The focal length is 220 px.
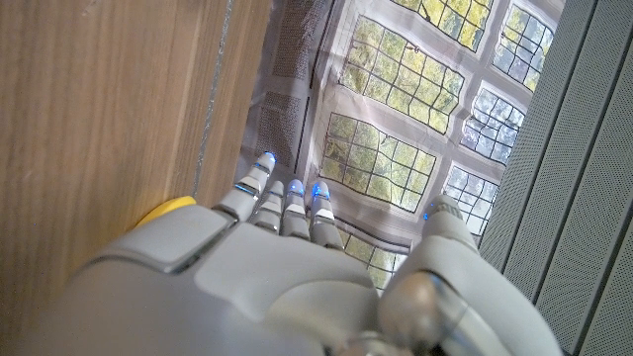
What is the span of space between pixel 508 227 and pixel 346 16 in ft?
4.71

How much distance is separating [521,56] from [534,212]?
3.187 ft

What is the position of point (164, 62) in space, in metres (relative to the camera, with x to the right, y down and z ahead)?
(-0.145, -0.106, 0.204)

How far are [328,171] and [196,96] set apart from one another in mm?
373

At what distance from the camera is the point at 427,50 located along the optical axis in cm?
56.9

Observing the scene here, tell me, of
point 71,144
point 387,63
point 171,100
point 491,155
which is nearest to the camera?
point 71,144

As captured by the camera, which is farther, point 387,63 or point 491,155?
point 491,155

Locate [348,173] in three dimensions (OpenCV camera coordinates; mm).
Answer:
(73, -30, 574)

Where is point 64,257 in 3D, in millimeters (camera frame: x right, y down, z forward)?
(-174, 45, 150)

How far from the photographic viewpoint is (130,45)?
6.35 inches

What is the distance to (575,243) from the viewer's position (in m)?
1.05

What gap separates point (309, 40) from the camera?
1.715ft

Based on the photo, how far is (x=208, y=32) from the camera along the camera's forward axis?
0.27 m

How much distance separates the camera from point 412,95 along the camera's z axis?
0.58 m

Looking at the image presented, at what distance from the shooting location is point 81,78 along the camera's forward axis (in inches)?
5.21

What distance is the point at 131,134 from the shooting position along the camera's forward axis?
184 millimetres

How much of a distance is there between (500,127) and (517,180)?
33.12 inches

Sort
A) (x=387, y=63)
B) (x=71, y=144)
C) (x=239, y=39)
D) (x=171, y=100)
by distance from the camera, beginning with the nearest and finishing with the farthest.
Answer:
(x=71, y=144) → (x=171, y=100) → (x=239, y=39) → (x=387, y=63)

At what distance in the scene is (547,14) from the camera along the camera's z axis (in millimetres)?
633

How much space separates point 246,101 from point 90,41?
1.346 feet

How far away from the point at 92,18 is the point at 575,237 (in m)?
1.68

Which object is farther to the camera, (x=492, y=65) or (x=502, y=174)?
(x=502, y=174)

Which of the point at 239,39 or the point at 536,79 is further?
the point at 536,79
